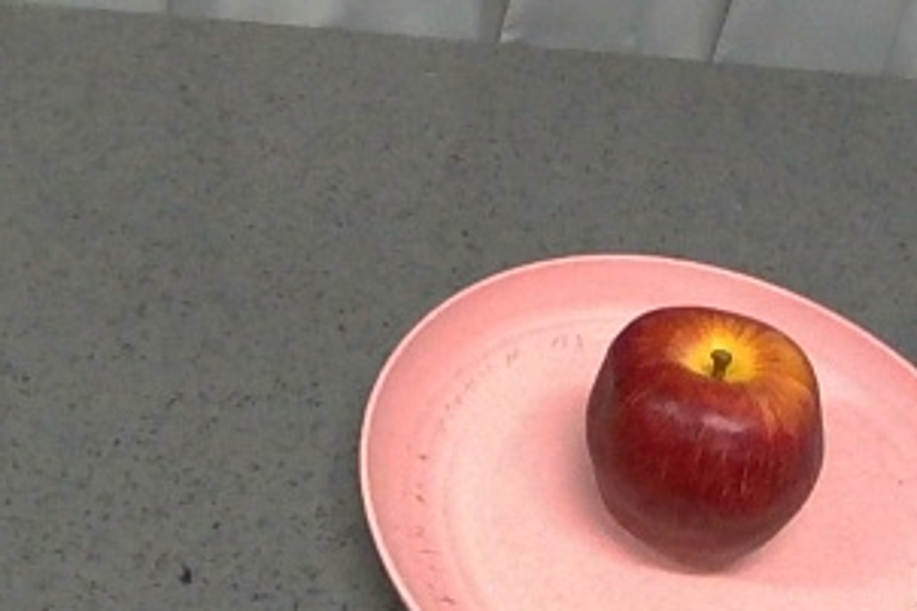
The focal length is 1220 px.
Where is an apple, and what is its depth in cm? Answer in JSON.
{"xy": [705, 421], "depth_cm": 37.8}
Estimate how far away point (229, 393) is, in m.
0.479
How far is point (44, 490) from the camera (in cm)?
43.5
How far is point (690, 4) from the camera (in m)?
0.709
